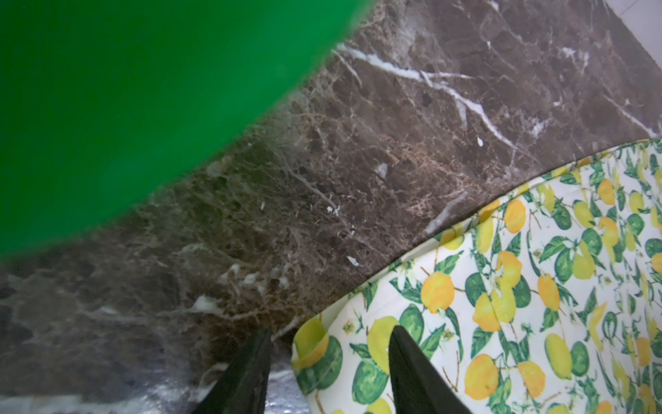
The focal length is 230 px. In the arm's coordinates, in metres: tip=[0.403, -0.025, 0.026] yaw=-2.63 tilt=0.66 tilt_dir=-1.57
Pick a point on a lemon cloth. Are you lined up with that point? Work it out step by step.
Lemon cloth: pixel (525, 298)
Spot straight below the gripper: (314, 327)
Error right in the image ≈ 0.146 m
Error up in the image ≈ 0.001 m
Image right, in the arm's axes = (cos(yaw), sin(yaw)) = (cos(-2.63), sin(-2.63)) = (-0.872, -0.490)
Image up, in the arm's axes = (-sin(yaw), cos(yaw)) = (0.490, -0.872)
Move = error right × image right + error up × image up = 0.146 × (-0.872, -0.490) + 0.001 × (0.490, -0.872) = (-0.127, -0.072) m
Target = tip + move = (0.403, -0.025) + (-0.127, -0.072) = (0.276, -0.097) m
Length of the move = √((-0.127)² + (-0.072)²) = 0.146 m
Lined up (within 0.02 m)? 0.146 ≥ 0.02, so no
